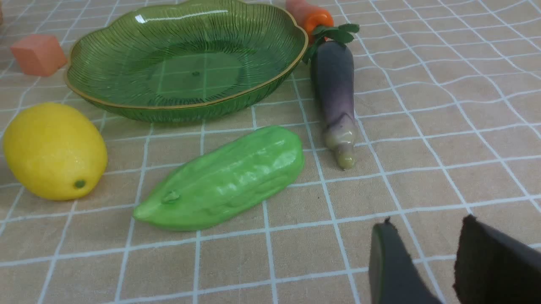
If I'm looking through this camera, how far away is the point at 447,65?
~42.7 cm
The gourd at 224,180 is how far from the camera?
~25.3 cm
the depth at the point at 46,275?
~25.3 cm
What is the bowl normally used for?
Holding or serving food
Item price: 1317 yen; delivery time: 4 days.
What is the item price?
1317 yen
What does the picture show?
A green oval bowl sits among vegetable- and fruit-like items on a cloth with a grid pattern, with dark gripper fingers at the lower right.
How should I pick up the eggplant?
Grip it gently around the middle of its body so it stays balanced.
